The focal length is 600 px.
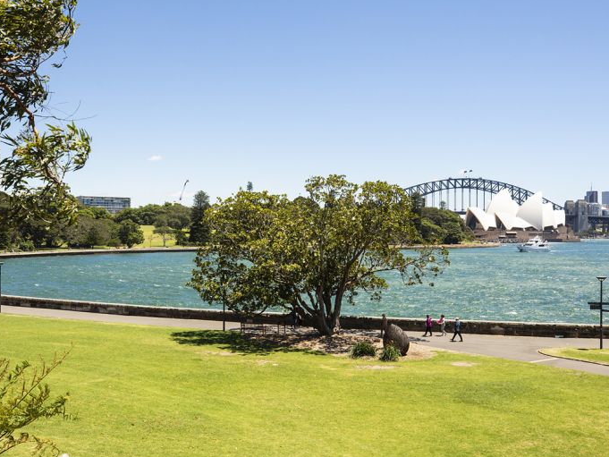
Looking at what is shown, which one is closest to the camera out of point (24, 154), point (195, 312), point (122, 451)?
point (24, 154)

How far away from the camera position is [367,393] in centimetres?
1925

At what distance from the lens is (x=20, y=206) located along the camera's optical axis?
20.6ft

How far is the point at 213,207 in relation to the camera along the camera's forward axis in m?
31.7

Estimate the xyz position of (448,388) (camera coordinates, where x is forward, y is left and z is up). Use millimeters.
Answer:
(19861, -4720, -5255)

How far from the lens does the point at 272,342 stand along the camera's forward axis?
29.1 meters

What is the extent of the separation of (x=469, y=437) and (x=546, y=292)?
6265cm

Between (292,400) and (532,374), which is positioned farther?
(532,374)

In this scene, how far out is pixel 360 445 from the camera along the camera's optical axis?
45.9 feet

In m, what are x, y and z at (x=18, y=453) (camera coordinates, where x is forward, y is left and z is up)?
(12.25, 5.87, -4.62)

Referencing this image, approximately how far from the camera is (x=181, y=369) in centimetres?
2166

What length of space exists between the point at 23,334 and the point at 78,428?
15971 mm

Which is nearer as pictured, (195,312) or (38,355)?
(38,355)

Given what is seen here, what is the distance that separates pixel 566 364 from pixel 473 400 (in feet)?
25.9

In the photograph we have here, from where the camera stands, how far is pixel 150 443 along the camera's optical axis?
1324cm

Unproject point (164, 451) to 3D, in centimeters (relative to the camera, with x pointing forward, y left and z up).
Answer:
(1282, 298, -476)

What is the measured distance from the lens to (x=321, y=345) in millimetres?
28700

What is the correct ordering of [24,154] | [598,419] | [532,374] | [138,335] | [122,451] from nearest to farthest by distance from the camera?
[24,154] < [122,451] < [598,419] < [532,374] < [138,335]

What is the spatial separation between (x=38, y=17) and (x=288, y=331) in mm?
27605

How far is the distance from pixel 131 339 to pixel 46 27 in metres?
23.0

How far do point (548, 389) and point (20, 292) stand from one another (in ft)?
191

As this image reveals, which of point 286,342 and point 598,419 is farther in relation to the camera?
point 286,342

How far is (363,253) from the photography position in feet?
104
